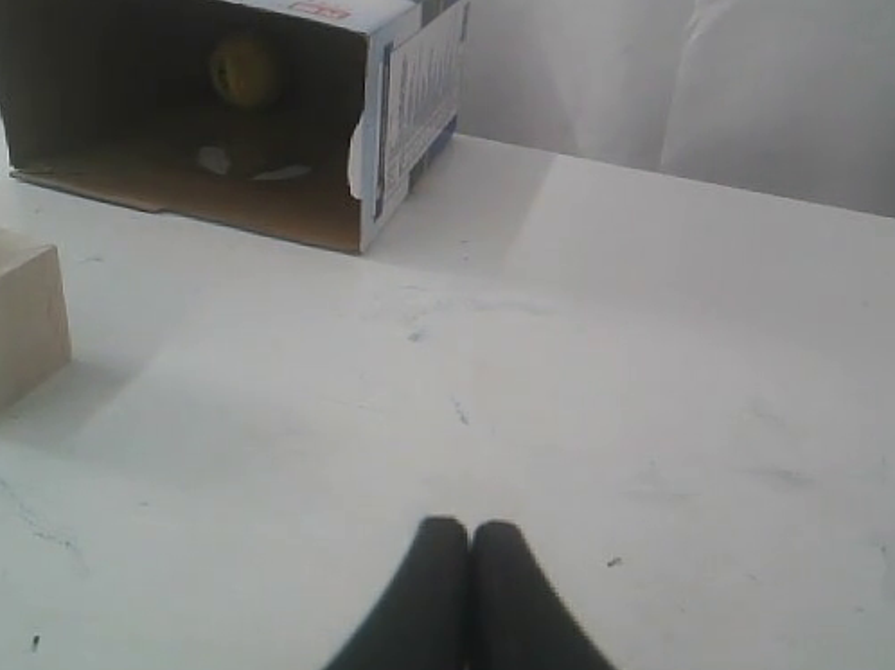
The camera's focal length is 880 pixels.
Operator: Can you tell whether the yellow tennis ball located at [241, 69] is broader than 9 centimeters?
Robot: no
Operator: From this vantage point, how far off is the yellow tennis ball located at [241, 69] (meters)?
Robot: ~0.673 meters
